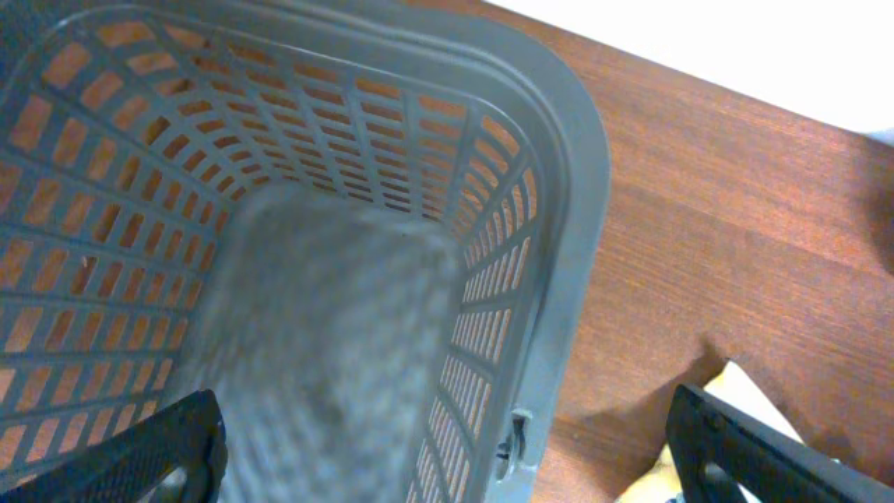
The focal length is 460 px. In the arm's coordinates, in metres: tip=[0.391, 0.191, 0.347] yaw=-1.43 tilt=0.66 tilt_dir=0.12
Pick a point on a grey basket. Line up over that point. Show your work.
Grey basket: pixel (113, 161)
Going straight down, the gripper lands at: (442, 361)
Offset right in the picture ≈ -0.214 m
Offset up in the picture ≈ 0.128 m
Picture right, in the arm's axes = (cos(yaw), sin(yaw)) = (cos(-1.43), sin(-1.43)) = (0.140, -0.990)
Picture up, in the arm's axes = (-sin(yaw), cos(yaw)) = (0.990, 0.140)
Move = offset right · picture right + offset up · picture up = -0.214 · (0.140, -0.990) + 0.128 · (0.990, 0.140) = (0.097, 0.230) m
Goal = tip + move = (0.391, 0.191) + (0.097, 0.230) = (0.488, 0.421) m
Length of the move = √(0.097² + 0.230²) = 0.250 m
Lined up before the move (within 0.02 m)? 0.250 ≥ 0.02, so no
